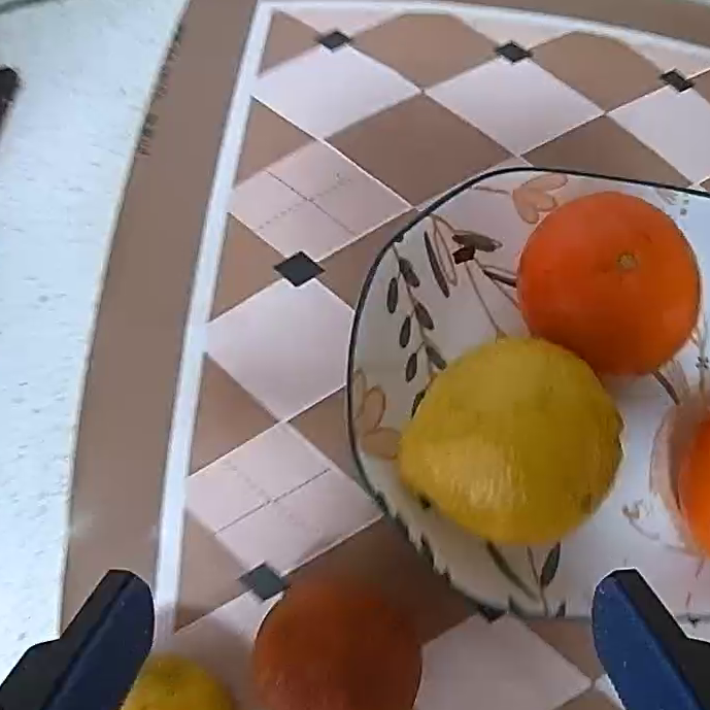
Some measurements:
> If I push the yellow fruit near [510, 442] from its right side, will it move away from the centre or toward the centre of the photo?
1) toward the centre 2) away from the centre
1)
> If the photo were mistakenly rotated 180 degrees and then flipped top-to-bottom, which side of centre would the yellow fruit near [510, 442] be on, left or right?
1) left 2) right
1)
